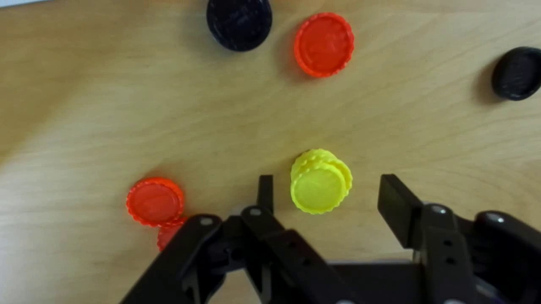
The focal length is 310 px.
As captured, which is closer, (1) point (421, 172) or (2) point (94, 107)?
(2) point (94, 107)

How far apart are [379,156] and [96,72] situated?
168mm

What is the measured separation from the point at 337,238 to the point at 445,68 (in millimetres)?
130

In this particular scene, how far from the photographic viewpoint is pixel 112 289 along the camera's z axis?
0.21 metres

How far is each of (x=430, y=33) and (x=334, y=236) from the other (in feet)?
0.47

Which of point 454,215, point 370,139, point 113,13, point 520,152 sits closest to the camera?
point 454,215

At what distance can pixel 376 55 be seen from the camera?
172 millimetres

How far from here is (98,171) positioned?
174 mm

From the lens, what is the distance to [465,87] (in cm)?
18.8

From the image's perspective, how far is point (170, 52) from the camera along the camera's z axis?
6.09 inches

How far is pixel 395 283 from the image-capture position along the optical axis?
0.09 meters

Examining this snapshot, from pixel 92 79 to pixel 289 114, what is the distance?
0.10m

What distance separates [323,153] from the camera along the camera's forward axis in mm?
185

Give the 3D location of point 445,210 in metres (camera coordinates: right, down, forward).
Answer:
(0.069, 0.022, 0.123)

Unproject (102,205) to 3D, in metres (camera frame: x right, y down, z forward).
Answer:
(-0.100, 0.031, 0.183)

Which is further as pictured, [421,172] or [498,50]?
[421,172]

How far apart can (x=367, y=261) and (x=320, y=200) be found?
8.9 cm

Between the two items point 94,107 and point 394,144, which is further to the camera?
point 394,144

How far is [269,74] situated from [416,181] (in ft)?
0.41

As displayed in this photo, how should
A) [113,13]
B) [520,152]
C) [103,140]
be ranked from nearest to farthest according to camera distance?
[113,13], [103,140], [520,152]

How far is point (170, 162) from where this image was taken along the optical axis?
17.9 cm

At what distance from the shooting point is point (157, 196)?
0.592 feet

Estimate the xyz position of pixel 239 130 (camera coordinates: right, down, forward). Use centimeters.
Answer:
(-1.8, -1.3, 17.8)
